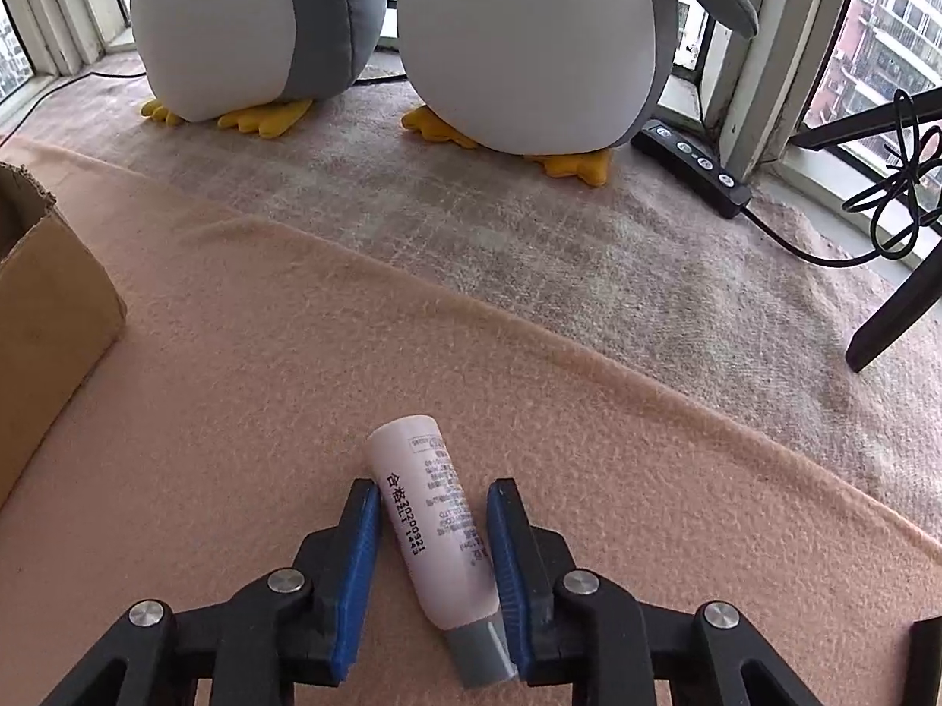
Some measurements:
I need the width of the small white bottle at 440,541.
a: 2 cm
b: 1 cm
a: 2 cm
